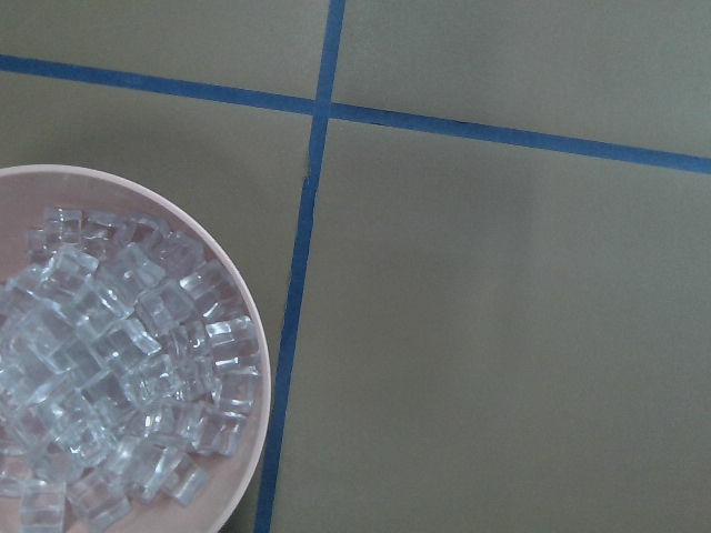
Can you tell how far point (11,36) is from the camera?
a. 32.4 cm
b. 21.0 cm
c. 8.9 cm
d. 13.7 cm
a
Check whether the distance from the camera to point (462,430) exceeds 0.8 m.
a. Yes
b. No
b
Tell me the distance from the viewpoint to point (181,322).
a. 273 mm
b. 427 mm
a
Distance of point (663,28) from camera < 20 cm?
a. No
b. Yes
a
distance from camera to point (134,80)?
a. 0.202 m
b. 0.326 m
b
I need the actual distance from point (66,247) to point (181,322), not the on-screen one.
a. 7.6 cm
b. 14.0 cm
a
